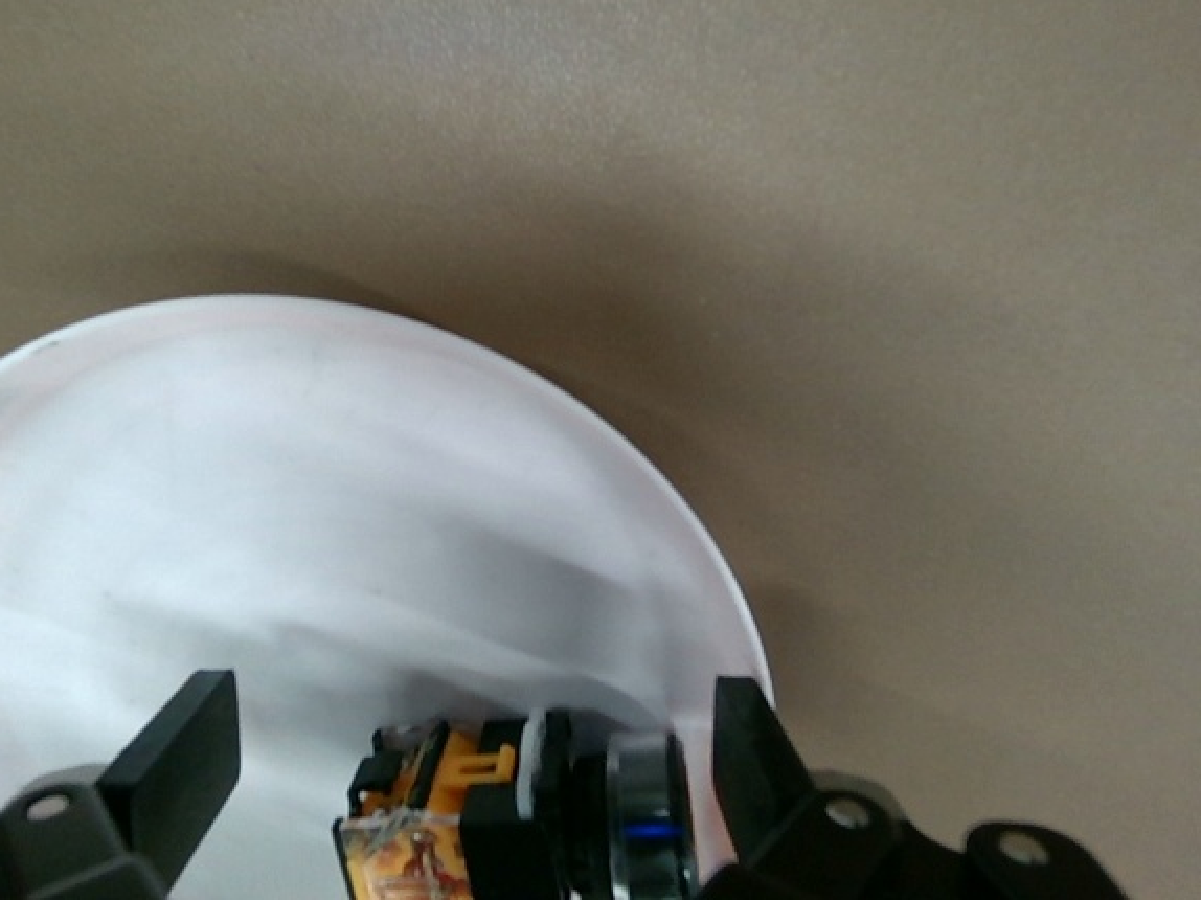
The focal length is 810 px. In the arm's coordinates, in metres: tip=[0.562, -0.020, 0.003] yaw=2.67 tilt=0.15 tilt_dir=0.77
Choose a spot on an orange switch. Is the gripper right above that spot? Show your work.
Orange switch: at (490, 825)
Where the gripper would land: (483, 692)
Gap right in the image ≈ 0.003 m
Gap up in the image ≈ -0.008 m
Image right, in the arm's axes = (cos(yaw), sin(yaw)) = (cos(2.67), sin(2.67)) = (-0.891, 0.454)
Image up, in the arm's axes = (-sin(yaw), cos(yaw)) = (-0.454, -0.891)
Move = gap right × image right + gap up × image up = 0.003 × (-0.891, 0.454) + (-0.008) × (-0.454, -0.891) = (0.001, 0.008) m
Goal = tip + move = (0.562, -0.020) + (0.001, 0.008) = (0.563, -0.012) m
Length of the move = √(0.001² + 0.008²) = 0.008 m
Lined up (within 0.02 m)? 0.008 < 0.02, so yes
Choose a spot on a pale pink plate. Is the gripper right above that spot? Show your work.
Pale pink plate: at (281, 501)
Where the gripper would land: (483, 692)
Gap right in the image ≈ -0.039 m
Gap up in the image ≈ 0.042 m
Image right, in the arm's axes = (cos(yaw), sin(yaw)) = (cos(2.67), sin(2.67)) = (-0.891, 0.454)
Image up, in the arm's axes = (-sin(yaw), cos(yaw)) = (-0.454, -0.891)
Move = gap right × image right + gap up × image up = -0.039 × (-0.891, 0.454) + 0.042 × (-0.454, -0.891) = (0.016, -0.055) m
Goal = tip + move = (0.562, -0.020) + (0.016, -0.055) = (0.578, -0.075) m
Length of the move = √(0.016² + (-0.055)²) = 0.057 m
Lined up (within 0.02 m)? 0.057 ≥ 0.02, so no
